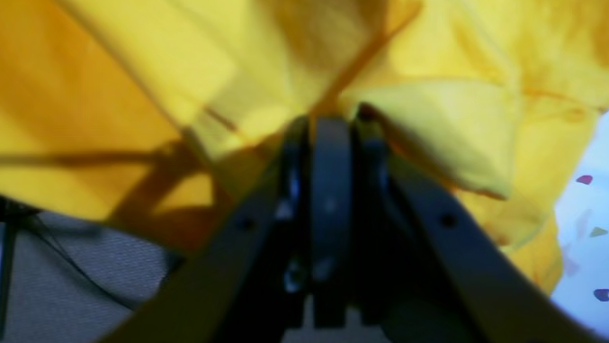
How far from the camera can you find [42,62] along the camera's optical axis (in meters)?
0.15

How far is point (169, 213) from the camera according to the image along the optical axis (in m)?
0.16

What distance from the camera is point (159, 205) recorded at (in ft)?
0.53

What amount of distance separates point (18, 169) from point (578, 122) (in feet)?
0.61

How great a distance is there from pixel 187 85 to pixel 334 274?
6.6 cm

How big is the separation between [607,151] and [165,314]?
20.7 centimetres

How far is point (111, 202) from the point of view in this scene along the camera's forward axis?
0.525 feet

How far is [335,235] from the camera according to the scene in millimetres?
92

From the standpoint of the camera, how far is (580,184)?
205mm

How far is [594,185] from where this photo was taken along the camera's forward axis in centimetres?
20.7

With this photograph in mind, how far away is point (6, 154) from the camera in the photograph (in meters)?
0.15

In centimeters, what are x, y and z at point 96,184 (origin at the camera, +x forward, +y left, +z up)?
(15.8, 6.4, -0.4)

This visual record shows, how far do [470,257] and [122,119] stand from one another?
12.0 centimetres

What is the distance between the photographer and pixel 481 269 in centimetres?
6.9

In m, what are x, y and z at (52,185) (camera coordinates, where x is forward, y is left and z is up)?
(0.156, 0.076, -0.004)

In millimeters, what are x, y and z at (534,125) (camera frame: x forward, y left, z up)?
(169, -82, 16)

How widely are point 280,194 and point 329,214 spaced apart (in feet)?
0.03
